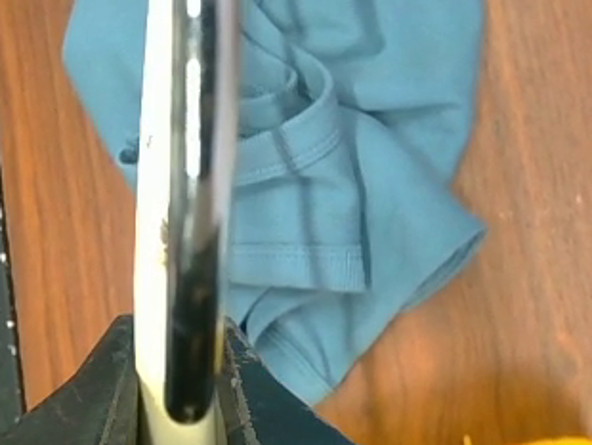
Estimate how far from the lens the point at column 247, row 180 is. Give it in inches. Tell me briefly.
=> The point at column 247, row 180 appears at a camera distance of 11.6 inches.
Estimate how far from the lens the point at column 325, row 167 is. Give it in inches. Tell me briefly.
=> The point at column 325, row 167 appears at a camera distance of 11.3 inches.
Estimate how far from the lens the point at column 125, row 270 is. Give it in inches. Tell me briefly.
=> The point at column 125, row 270 appears at a camera distance of 14.0 inches.
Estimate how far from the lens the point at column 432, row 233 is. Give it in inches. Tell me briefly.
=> The point at column 432, row 233 appears at a camera distance of 11.6 inches.
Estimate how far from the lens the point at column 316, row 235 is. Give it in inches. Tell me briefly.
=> The point at column 316, row 235 appears at a camera distance of 11.7 inches.
